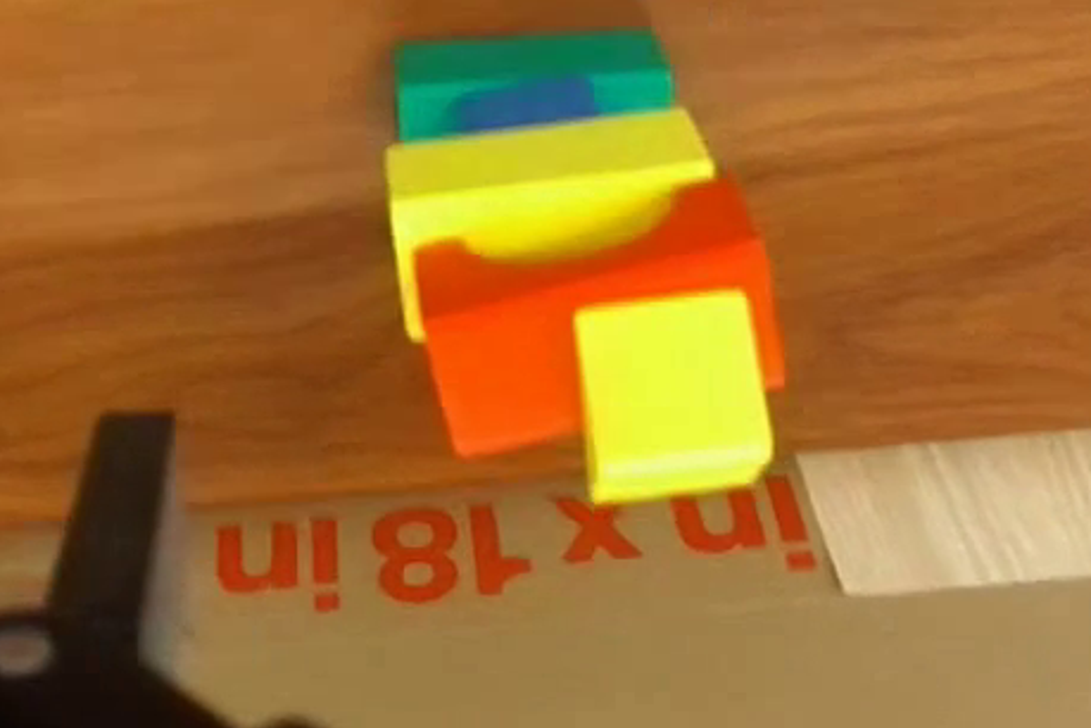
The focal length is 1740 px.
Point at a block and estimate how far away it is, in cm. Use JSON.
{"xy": [666, 348], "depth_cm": 31.4}
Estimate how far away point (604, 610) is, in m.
0.45
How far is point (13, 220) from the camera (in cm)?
42.4
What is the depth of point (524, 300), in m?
0.32
